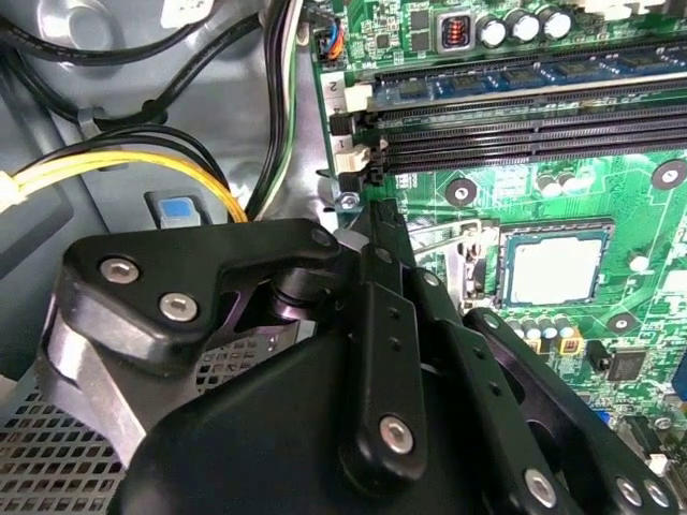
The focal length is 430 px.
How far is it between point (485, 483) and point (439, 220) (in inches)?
4.54

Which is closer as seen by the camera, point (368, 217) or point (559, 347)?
point (368, 217)

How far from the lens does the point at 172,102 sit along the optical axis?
0.517 ft

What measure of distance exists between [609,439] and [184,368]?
88mm

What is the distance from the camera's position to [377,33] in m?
0.133

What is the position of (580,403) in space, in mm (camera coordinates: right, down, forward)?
(56, 35, 99)

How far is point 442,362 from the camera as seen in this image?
0.094m

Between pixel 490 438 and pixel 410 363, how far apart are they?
18 mm

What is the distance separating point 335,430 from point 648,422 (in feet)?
0.797

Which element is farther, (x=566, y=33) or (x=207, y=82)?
(x=207, y=82)

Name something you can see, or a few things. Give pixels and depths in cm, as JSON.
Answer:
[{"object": "cpu", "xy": [553, 269], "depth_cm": 17.2}]

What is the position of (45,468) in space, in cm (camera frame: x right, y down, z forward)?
(-7.3, 5.3, 10.3)

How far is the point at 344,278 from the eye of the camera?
11.4cm

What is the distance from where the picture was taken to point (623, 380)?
214 millimetres

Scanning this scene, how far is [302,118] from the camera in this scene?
15.8 centimetres

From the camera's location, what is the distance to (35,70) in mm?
154

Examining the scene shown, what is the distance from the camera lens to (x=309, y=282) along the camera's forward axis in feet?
0.359

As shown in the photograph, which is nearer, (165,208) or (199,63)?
(199,63)
